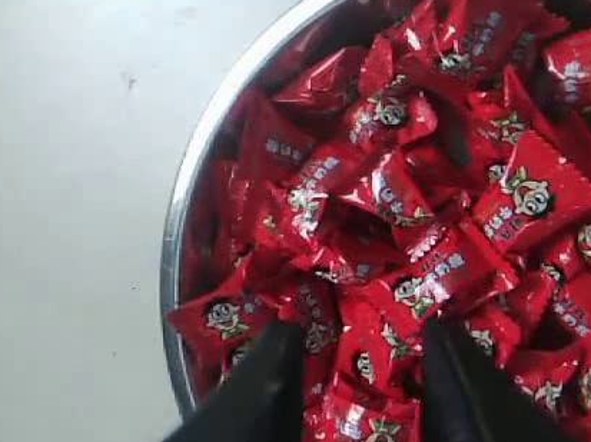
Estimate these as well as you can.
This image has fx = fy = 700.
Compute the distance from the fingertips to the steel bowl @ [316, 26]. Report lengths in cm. 14.4 centimeters
